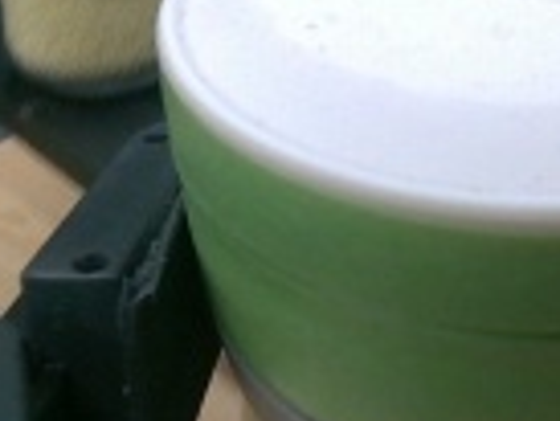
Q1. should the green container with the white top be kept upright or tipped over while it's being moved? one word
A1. upright

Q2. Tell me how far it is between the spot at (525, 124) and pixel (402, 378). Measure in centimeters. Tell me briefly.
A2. Roughly 2 centimeters in a straight line.

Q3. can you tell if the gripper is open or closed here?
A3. can't tell for sure

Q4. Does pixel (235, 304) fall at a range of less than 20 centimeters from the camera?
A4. Yes

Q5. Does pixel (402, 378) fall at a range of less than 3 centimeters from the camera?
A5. No

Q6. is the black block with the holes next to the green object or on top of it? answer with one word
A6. next

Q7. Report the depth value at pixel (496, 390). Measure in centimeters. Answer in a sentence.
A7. That's 6 centimeters.

